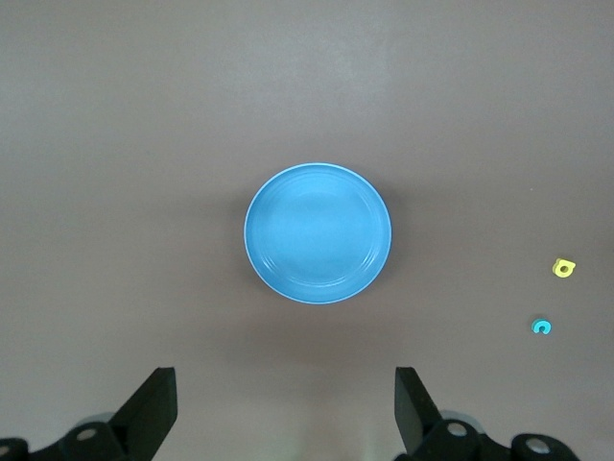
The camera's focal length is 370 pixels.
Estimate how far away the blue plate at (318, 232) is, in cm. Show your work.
Physical size ≈ 19.6 cm
Opposite edges: (245, 233), (390, 233)
Size in pixels = 390 - 245 = 145 px
Distance = focal length · physical size / size in pixels = 370 · 19.6 / 145 = 50.0 cm
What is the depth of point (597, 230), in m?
0.51
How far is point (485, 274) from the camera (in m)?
0.53
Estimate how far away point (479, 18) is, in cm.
44.3
